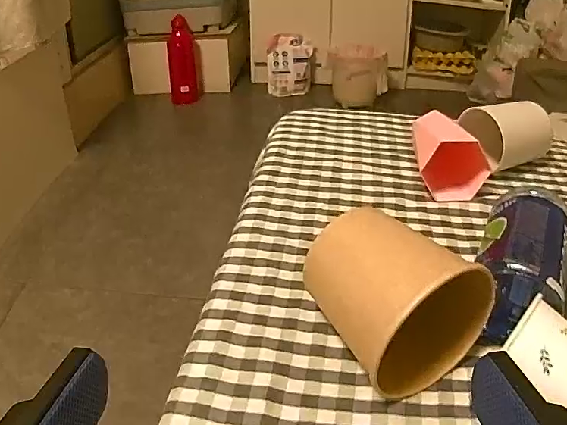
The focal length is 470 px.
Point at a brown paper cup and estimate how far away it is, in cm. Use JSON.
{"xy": [404, 301], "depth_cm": 21.5}
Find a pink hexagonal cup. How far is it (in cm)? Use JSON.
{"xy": [450, 158], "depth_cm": 42.1}
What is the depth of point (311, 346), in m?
0.288
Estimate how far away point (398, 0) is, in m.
1.824
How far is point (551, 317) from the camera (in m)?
0.215
